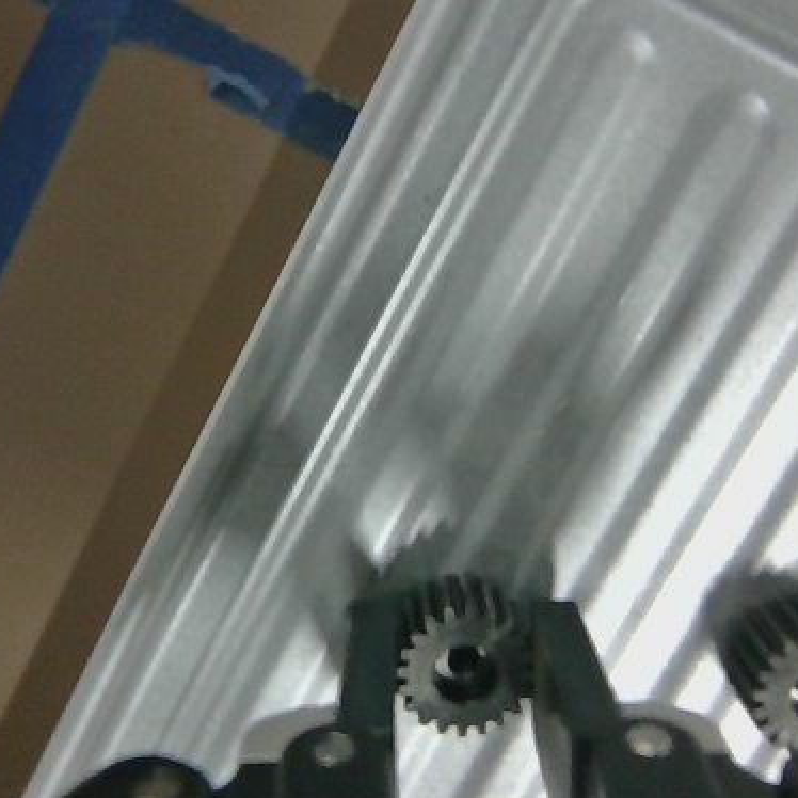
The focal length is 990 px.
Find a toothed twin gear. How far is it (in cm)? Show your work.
Location: (466, 658)
Edge pixels: (464, 577), (464, 732)
Size in pixels = 732 - 577 = 155 px
Actual size ≈ 2.2 cm
Depth = focal length * actual size / size in pixels = 990 * 2.2 / 155 = 14.1 cm
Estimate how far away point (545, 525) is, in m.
0.154
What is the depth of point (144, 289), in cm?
14.9
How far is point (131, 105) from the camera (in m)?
0.144
